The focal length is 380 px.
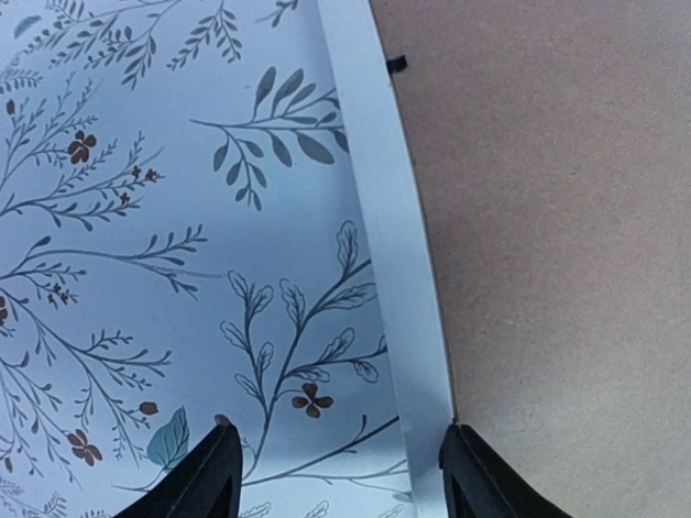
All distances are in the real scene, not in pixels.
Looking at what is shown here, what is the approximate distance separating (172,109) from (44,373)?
124 millimetres

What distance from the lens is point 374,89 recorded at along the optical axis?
3.87 inches

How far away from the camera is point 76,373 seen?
4.72 inches

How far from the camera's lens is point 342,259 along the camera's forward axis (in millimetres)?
112

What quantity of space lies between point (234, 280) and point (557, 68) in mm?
128

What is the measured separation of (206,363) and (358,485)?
0.067 m

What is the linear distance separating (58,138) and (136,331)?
0.284 ft

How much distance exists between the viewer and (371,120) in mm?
99

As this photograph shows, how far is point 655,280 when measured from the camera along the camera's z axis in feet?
0.327

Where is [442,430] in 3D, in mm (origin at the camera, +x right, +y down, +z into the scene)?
(28, 50, 99)

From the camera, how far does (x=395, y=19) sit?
0.335 ft

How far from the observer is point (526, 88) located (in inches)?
4.00

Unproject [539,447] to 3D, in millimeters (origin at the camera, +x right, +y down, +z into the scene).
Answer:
(64, 62, 102)

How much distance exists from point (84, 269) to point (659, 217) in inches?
8.28

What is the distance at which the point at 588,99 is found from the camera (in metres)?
0.101

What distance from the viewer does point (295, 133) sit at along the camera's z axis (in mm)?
111

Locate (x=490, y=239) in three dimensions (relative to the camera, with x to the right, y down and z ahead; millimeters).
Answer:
(42, -6, 103)

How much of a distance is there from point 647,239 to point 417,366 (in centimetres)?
9.1
